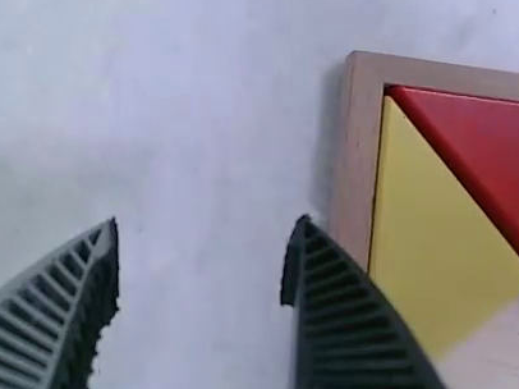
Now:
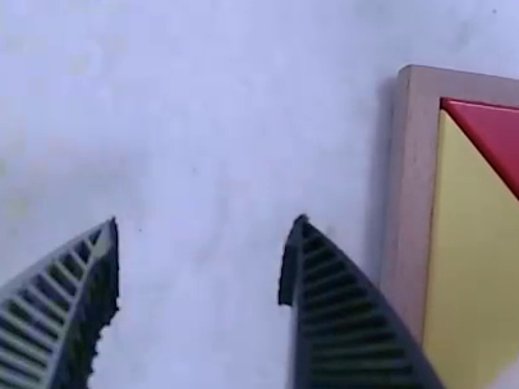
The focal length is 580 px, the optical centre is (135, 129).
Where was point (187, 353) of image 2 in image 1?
[185, 353]
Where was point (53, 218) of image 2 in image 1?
[53, 219]
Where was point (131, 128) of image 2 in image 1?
[130, 130]
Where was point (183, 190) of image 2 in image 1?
[182, 191]
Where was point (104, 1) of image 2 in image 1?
[104, 4]
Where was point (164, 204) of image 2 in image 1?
[163, 205]
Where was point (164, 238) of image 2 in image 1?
[163, 239]
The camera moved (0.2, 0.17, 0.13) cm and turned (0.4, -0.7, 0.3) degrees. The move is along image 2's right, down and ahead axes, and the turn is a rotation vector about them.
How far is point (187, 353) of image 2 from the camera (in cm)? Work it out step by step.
Match in image 1: (185, 353)
Lens distortion: small
Without the rotation = (185, 353) rotated by (-0.4, 0.7, -0.3) degrees = (193, 358)
Shift in x = 193 - 187 = 6 px, too small to triangulate
Depth by eye: about 16.1 cm
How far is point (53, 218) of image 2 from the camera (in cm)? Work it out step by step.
Match in image 1: (53, 219)
Lens distortion: small
Without the rotation = (53, 219) rotated by (-0.4, 0.7, -0.3) degrees = (61, 223)
Shift in x = 61 - 53 = 8 px, too small to triangulate
Depth by eye: about 16.4 cm
